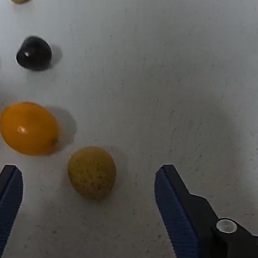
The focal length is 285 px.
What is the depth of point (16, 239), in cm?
13.7
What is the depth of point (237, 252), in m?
0.061
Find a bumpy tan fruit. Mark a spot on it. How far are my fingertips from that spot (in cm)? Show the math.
Where the fingertips would meet: at (90, 172), depth ≈ 12.9 cm
Bumpy tan fruit: at (91, 172), depth ≈ 13.9 cm
Forward = object depth - fingertip depth = 13.9 - 12.9 = 1.0 cm
Right of the fingertips ≈ 0.1 cm
Down from the fingertips ≈ 0.2 cm
Straight-line distance = √(forward² + right² + down²) = √(1.0² + 0.1² + 0.2²) = 1.0 cm
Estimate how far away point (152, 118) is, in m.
0.181
